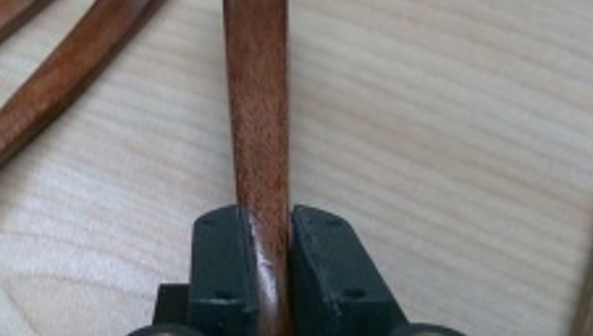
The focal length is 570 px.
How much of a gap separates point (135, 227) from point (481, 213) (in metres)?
0.081

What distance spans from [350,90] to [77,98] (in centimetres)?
7.1

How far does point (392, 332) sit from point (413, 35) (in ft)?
0.365

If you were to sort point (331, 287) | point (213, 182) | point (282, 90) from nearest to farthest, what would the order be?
point (331, 287), point (282, 90), point (213, 182)

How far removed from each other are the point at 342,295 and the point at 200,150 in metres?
0.073

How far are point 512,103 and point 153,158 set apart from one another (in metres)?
0.094

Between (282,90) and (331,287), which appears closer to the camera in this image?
(331,287)

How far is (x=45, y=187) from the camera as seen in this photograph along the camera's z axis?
0.129 meters

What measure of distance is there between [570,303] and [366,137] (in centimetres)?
5.9

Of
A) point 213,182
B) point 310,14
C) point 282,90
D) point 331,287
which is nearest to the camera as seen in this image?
point 331,287

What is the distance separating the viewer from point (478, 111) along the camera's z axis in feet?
0.514

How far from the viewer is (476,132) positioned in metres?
0.153

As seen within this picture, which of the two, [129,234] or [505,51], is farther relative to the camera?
[505,51]

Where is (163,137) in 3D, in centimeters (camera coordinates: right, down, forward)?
(-3.3, -0.8, 14.1)

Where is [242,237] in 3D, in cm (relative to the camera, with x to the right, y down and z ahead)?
(-0.9, 1.1, 9.0)

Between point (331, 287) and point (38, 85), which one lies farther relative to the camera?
point (38, 85)

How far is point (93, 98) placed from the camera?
14.5 cm

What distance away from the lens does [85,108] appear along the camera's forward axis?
14.3 cm

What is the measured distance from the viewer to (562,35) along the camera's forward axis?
6.87 inches

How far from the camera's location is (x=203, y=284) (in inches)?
3.01

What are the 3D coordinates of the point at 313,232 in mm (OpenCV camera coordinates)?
(2, 10, 93)

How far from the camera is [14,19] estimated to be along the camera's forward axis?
15.1 centimetres

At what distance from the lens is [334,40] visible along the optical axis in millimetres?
164
